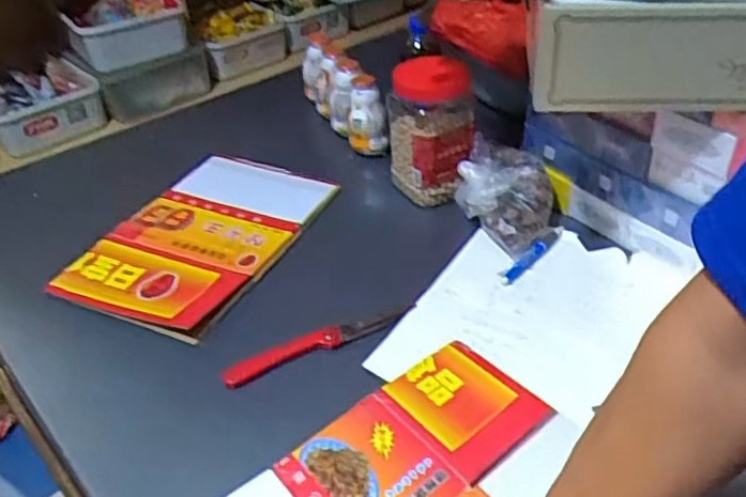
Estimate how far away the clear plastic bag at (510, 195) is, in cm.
82.1
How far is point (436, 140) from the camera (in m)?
0.815
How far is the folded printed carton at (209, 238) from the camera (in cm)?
83.1
